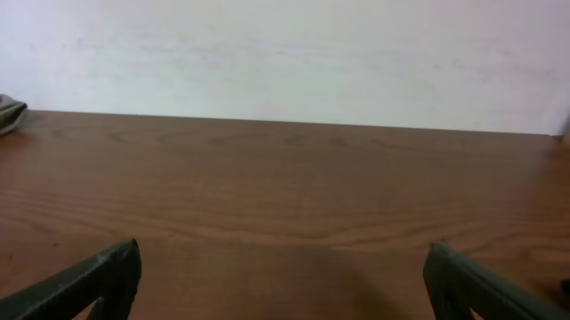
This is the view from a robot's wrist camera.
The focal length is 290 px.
Range to point (38,19)?

538 mm.

Which one's nearer, point (216,165) or point (308,205)?

Point (308,205).

Point (222,98) vs point (92,248), which is nearer the lens?

Point (92,248).

How long would a straight line from point (92,248) to point (308,205) be?

254 mm.

In this image, which is closer: point (78,153) or point (29,72)?

Point (78,153).

